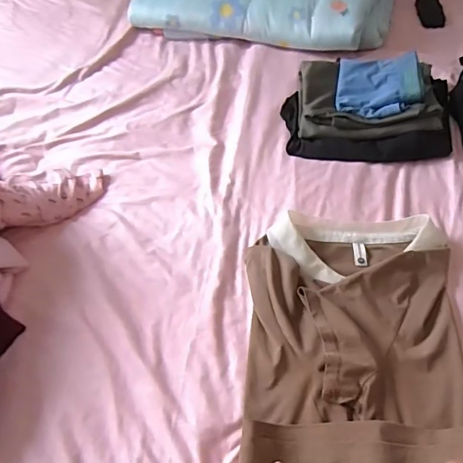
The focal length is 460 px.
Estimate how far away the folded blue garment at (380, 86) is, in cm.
79.1
